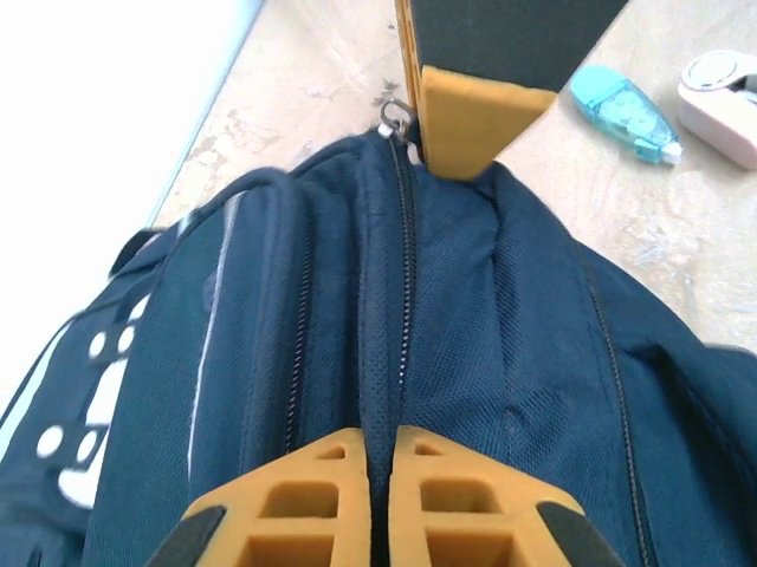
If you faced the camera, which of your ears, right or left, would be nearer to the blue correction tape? left
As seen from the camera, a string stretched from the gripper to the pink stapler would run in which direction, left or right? right
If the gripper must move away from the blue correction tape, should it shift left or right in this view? left
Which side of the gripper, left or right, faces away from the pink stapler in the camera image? left
